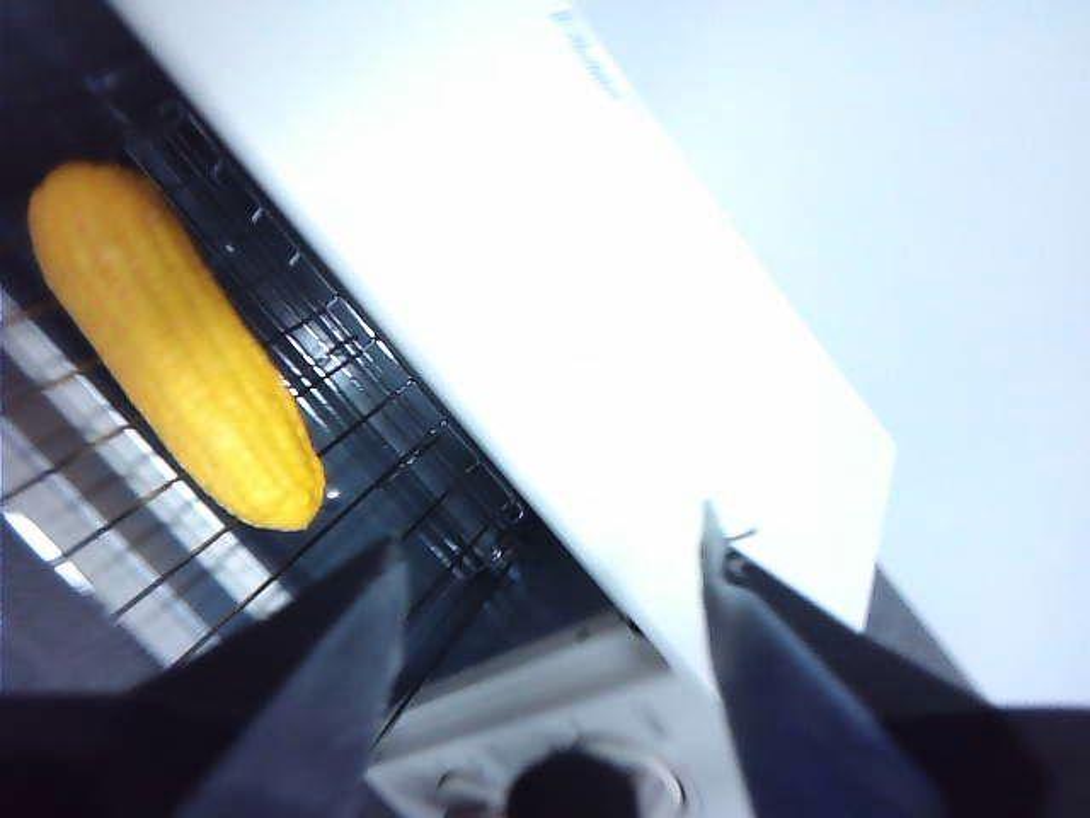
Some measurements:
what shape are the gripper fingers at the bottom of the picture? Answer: they taper upward to narrow, pointed tips.
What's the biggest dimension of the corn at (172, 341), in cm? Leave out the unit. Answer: 13.3
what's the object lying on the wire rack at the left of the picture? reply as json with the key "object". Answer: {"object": "corn"}
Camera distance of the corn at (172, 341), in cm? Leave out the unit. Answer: 23.4
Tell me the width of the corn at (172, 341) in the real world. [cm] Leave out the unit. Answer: 4.2
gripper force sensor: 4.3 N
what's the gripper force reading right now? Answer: 4.3 N
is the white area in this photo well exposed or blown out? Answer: it's blown out, with hardly any detail left in the brightest parts.
